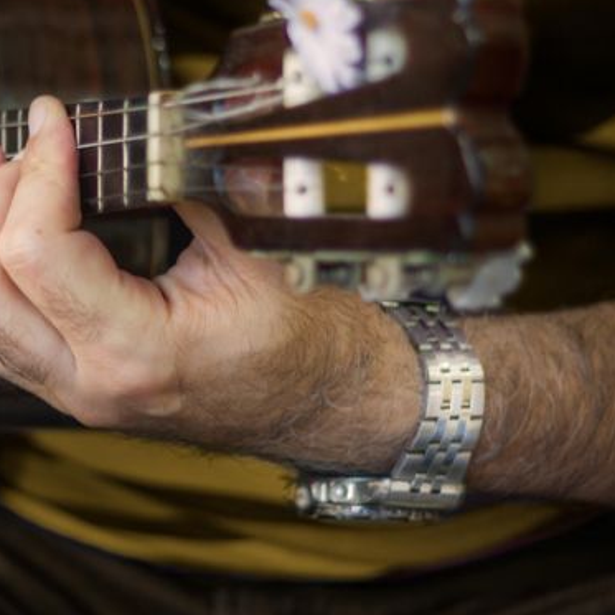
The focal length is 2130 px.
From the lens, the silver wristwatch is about 0.744 metres away.
